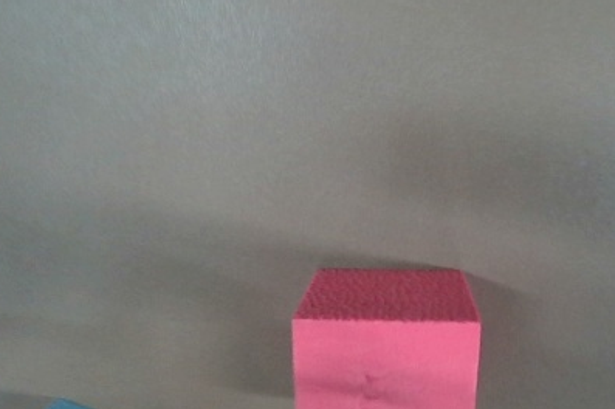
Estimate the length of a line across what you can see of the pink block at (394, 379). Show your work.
Real size ≈ 5.8 cm
Edges: (295, 379), (476, 379)
Size in the image = 476 - 295 = 181 px
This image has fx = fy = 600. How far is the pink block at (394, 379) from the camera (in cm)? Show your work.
Depth = focal length · real size / size in the image = 600 · 5.8 / 181 = 19.2 cm
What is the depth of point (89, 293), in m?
0.255
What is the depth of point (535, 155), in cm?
23.4
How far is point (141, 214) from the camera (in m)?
0.245
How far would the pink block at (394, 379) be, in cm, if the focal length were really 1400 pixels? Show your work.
Depth = focal length · real size / size in the image = 1400 · 5.8 / 181 = 44.9 cm
